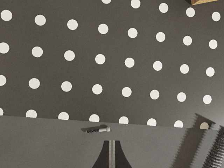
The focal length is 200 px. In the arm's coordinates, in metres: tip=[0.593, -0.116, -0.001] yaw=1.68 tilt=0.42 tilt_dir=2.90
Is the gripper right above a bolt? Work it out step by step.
Bolt: pixel (99, 130)
Going straight down, the gripper lands at: (101, 124)
Gap right in the picture ≈ -0.003 m
Gap up in the picture ≈ -0.005 m
Picture right, in the arm's axes = (cos(yaw), sin(yaw)) = (cos(1.68), sin(1.68)) = (-0.109, 0.994)
Picture up, in the arm's axes = (-sin(yaw), cos(yaw)) = (-0.994, -0.109)
Move = gap right * picture right + gap up * picture up = -0.003 * (-0.109, 0.994) + (-0.005) * (-0.994, -0.109) = (0.005, -0.002) m
Goal = tip + move = (0.593, -0.116) + (0.005, -0.002) = (0.598, -0.118) m
Length of the move = sqrt(0.005^2 + (-0.002)^2) = 0.005 m
Lined up (within 0.02 m)? 0.005 < 0.02, so yes
